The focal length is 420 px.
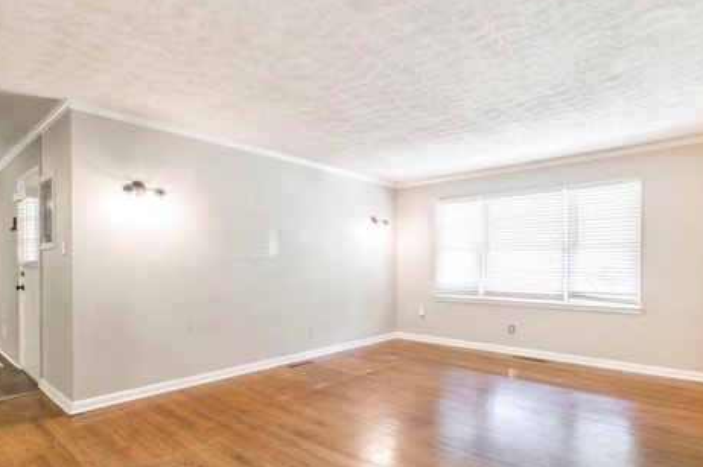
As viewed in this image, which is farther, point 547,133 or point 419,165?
point 419,165

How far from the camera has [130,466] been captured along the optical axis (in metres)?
2.54

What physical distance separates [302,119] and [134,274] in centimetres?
212

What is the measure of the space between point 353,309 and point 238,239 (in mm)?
2212

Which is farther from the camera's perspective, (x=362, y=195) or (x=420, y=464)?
(x=362, y=195)

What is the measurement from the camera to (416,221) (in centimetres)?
687

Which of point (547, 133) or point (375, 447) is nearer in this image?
point (375, 447)

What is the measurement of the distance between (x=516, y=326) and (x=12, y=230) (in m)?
6.61

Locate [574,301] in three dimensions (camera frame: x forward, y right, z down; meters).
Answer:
(5.18, 2.79, 0.87)

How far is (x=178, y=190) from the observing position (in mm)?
4274

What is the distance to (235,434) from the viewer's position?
304cm

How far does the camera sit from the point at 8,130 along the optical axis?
4360 millimetres

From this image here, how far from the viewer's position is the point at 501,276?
5.86 metres

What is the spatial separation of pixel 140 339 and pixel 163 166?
5.50 feet

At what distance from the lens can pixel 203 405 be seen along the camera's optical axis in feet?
12.0

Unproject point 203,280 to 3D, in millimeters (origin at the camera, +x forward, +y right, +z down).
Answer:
(4406, -1559, 506)

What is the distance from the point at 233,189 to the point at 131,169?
1.09m

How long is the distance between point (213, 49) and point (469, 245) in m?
4.53

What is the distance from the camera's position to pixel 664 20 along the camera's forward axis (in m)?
2.39

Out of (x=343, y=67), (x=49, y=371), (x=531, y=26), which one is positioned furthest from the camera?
(x=49, y=371)

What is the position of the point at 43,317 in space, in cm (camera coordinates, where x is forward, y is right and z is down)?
(406, -299, 82)

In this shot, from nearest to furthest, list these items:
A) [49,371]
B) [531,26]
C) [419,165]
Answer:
[531,26], [49,371], [419,165]

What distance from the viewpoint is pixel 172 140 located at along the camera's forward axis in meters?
4.26
